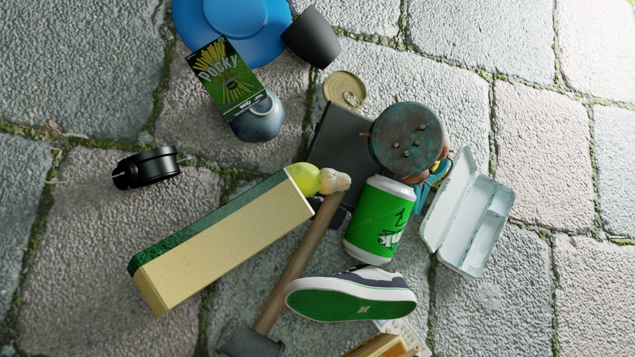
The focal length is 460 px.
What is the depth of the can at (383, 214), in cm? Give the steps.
Endpoints: (396, 180), (363, 262)
Physical span ≈ 14.8 cm
Span in pixels = √((396 − 363)² + (262 − 180)²) = 88 px
Depth = focal length × physical span ÷ span in pixels = 460 × 14.8 ÷ 88 = 77.4 cm
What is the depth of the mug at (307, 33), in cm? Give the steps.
Endpoints: (295, 19), (334, 60)
Physical span ≈ 10.8 cm
Span in pixels = √((334 − 295)² + (60 − 19)²) = 57 px
Depth = focal length × physical span ÷ span in pixels = 460 × 10.8 ÷ 57 = 87.2 cm
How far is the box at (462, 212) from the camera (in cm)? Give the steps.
Endpoints: (462, 146), (475, 278)
Physical span ≈ 25.0 cm
Span in pixels = √((475 − 462)² + (278 − 146)²) = 133 px
Depth = focal length × physical span ÷ span in pixels = 460 × 25.0 ÷ 133 = 86.5 cm
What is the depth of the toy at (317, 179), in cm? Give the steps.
Endpoints: (285, 167), (350, 184)
Physical span ≈ 10.8 cm
Span in pixels = √((350 − 285)² + (184 − 167)²) = 67 px
Depth = focal length × physical span ÷ span in pixels = 460 × 10.8 ÷ 67 = 74.1 cm
